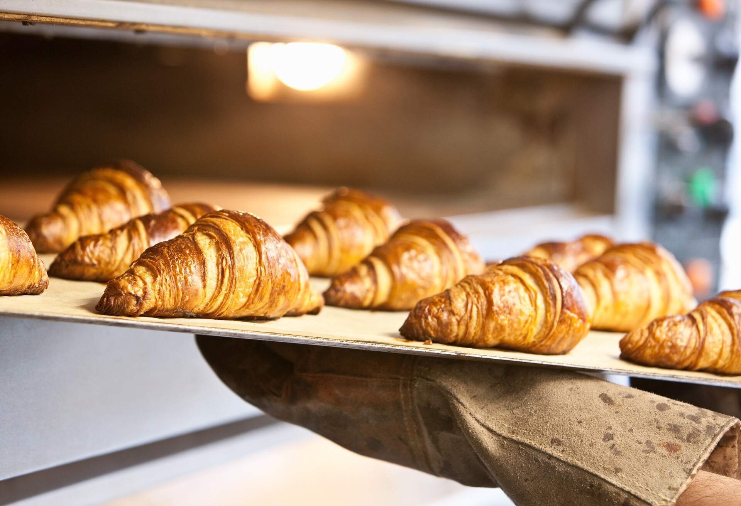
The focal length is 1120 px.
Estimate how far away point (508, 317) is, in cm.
66.2
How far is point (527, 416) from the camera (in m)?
0.649
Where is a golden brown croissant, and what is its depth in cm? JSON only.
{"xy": [215, 274], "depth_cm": 65.4}
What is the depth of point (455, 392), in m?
0.671
